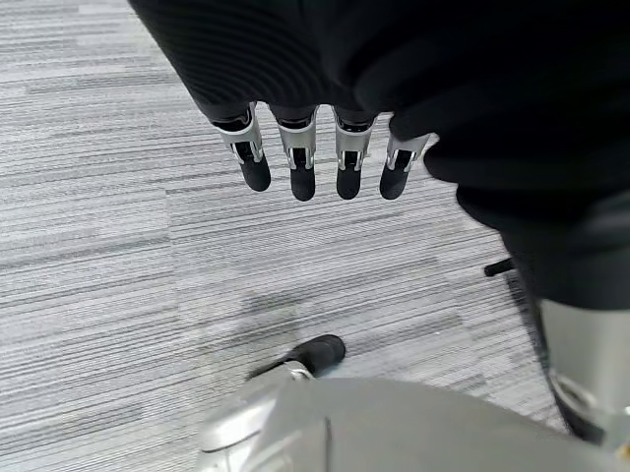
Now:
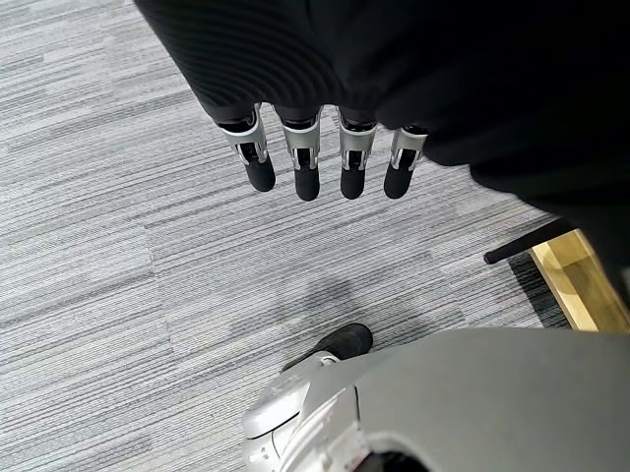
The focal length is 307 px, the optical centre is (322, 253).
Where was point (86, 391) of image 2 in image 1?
[77, 350]
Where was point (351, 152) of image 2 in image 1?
on the gripper
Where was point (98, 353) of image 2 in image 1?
[97, 312]
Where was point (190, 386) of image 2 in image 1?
[193, 357]
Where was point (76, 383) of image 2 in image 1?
[67, 340]
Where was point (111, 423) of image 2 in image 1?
[101, 387]
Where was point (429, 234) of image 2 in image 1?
[438, 242]
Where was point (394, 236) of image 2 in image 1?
[406, 239]
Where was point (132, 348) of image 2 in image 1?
[135, 311]
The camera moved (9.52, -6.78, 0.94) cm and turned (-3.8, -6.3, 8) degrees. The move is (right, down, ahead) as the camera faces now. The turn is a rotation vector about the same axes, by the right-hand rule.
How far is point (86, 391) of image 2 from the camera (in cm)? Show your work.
Same point in image 1: (77, 350)
Lens distortion: small
Corrected for the turn = (77, 350) rotated by (3.8, 6.3, -8) degrees = (145, 350)
Shift in x = 145 − 86 = 59 px
Pixels from centre = 145 − 322 = -177 px
Depth = (focal length × move right − pixels from centre × move ahead) / shift = (307 × 9.52 − (-177) × 0.94) / 59 = (2922.64 − (-166.38)) / 59 = 3089.02 / 59 = 52.4 cm
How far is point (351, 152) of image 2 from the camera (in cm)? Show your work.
Same point in image 1: it moves with the camera, so can't triangulate
Depth ≈ 15.9 cm
